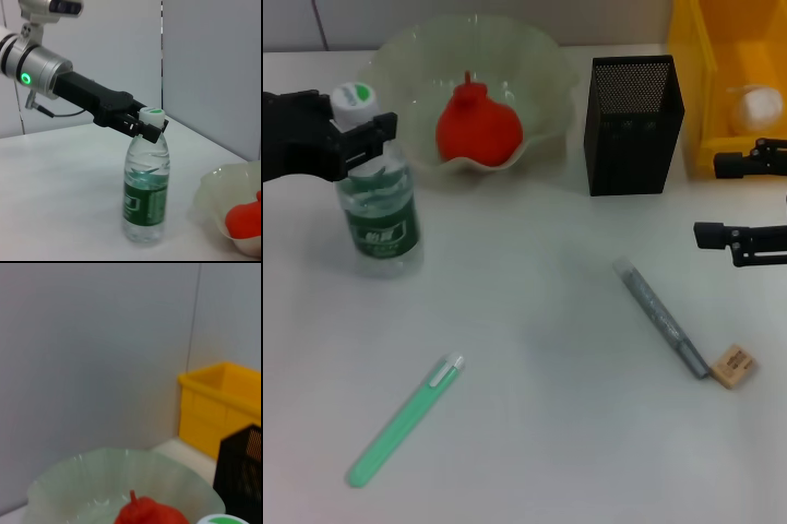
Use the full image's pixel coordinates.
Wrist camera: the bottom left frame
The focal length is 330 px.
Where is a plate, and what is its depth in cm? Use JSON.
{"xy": [74, 475], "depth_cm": 41.9}
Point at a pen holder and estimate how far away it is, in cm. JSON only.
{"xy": [257, 480], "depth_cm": 36.0}
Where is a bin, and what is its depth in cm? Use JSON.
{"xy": [237, 399], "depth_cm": 48.1}
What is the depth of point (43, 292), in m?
0.353
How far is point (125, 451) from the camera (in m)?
0.446
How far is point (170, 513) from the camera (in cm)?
33.2
